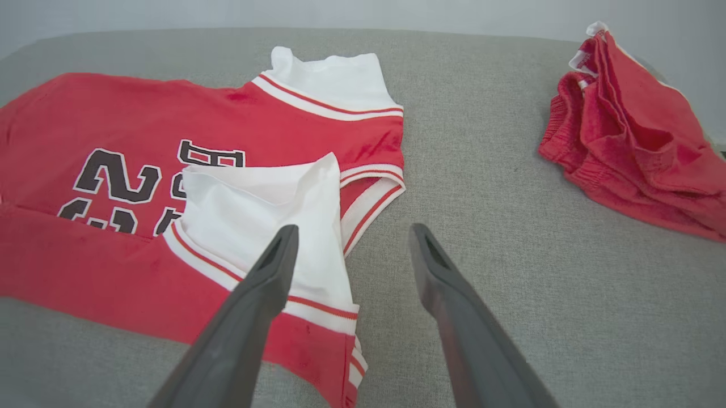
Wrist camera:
Operator: What is the true 3D distance from the spot at pixel (347, 21) to the spot at pixel (559, 342)? Answer in centimeters. Just the number.
Robot: 55.9
Operator: How far is the spot at pixel (347, 21) from where the picture was taken? Answer in centimeters. Just the number.
Robot: 50.6
Operator: ok so the spot at pixel (559, 342) and the spot at pixel (502, 72), which one is further away from the camera in this shot
Robot: spot at pixel (502, 72)
Operator: For this photo, is the spot at pixel (662, 20) or the spot at pixel (330, 198) closer to the camera?
Robot: spot at pixel (330, 198)
Operator: Please tell me the depth of the spot at pixel (611, 385) as seen from the camera. Answer in centimeters. Just the number.
Robot: 16.4
Operator: Give the depth of the spot at pixel (420, 345) relative to the camera. Answer in centimeters. Just the number.
Robot: 18.0
Operator: What's the 3D distance the spot at pixel (611, 385) to the spot at pixel (662, 20)? Answer in centimeters. Just the number.
Robot: 62.2
